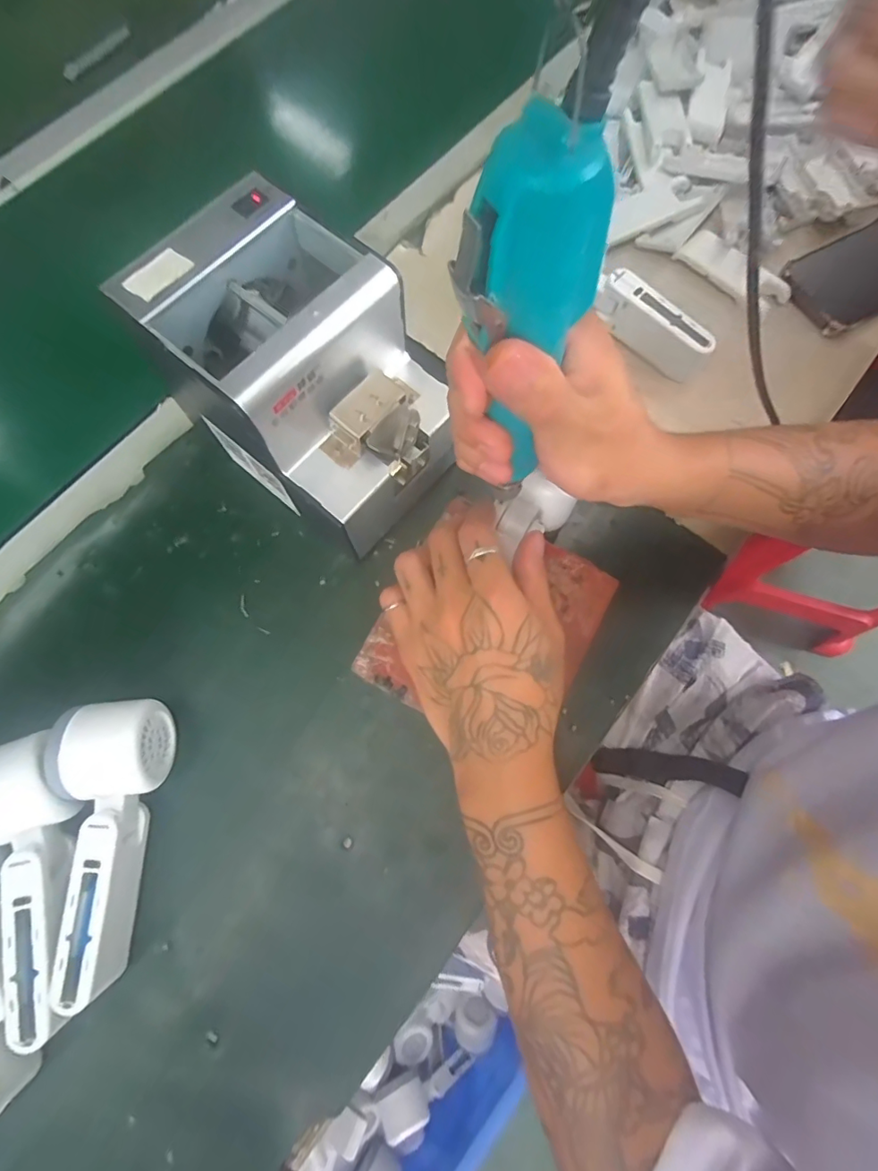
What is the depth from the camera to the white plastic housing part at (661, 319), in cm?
42.6
